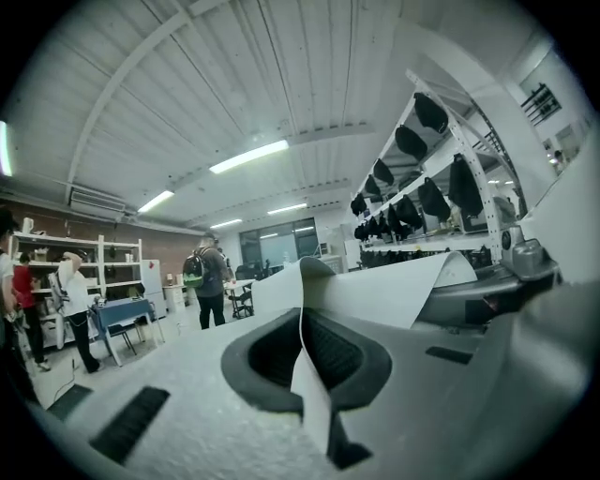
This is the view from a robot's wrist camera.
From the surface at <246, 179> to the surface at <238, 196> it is 0.86 metres.
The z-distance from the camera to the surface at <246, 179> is 2.86 metres.
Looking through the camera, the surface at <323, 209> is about 5.13 metres away.
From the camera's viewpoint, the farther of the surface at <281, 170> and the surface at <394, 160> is the surface at <281, 170>.
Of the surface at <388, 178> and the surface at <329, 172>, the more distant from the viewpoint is the surface at <329, 172>.
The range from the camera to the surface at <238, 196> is 3.57 metres.
